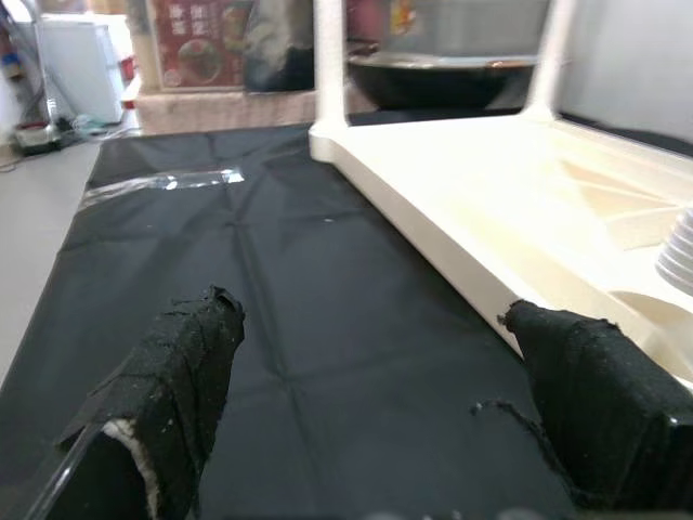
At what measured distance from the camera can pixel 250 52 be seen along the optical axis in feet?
3.18

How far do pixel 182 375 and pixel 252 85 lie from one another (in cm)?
102.2

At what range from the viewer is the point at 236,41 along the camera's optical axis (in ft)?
3.17

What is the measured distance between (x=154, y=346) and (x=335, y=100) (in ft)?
1.75

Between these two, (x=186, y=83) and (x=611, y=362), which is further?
(x=186, y=83)

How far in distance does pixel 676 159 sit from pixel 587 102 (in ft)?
1.20

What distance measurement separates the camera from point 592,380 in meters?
0.07

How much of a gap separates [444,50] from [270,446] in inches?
28.60

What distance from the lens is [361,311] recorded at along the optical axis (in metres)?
0.30

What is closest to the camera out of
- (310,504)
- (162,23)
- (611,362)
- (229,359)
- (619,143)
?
(611,362)

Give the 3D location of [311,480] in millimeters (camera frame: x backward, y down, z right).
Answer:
(-193, 98, -16)

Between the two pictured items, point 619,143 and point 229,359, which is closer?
point 229,359

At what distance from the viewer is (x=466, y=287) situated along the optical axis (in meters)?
0.31

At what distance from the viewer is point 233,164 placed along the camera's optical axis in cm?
56.0

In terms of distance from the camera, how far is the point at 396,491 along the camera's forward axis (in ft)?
0.62

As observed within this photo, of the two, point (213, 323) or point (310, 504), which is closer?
point (213, 323)

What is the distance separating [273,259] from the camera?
0.36 metres

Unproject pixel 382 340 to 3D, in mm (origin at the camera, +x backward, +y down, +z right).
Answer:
(-274, 51, 22)

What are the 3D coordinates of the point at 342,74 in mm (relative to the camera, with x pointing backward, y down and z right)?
(-548, -230, -7)

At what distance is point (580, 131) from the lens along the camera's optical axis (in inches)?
23.74

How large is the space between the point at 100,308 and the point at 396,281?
8.25 inches

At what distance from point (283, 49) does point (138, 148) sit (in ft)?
1.65

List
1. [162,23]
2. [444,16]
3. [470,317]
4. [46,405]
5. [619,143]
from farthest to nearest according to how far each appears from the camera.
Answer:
[162,23] → [444,16] → [619,143] → [470,317] → [46,405]
